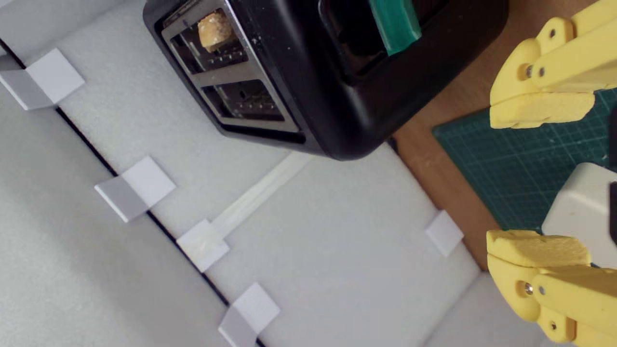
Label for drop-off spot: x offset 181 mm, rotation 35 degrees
Q1. whats closer to the camera the point at (345, 287) or the point at (75, 249)
A1. the point at (75, 249)

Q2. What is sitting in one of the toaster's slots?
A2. A piece of browned, bread-like food is in one of the toaster's slots.

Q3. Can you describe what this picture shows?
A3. A black toaster with something bread-like in a slot stands on a pale surface, with yellow gripper fingers, a green gridded mat and several small white tabs also in view.

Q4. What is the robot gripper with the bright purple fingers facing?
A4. The gripper's fingers are yellow, not purple, and they are facing a black toaster.

Q5. depth from camera for the toaster at (313, 72)
A5. 31.7 centimetres

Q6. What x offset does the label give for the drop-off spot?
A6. The label gives an x offset of 181 mm.

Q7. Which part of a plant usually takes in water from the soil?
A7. The roots usually take in water from the soil.

Q8. The point at (330, 219) — depth?
A8. 71.6 centimetres

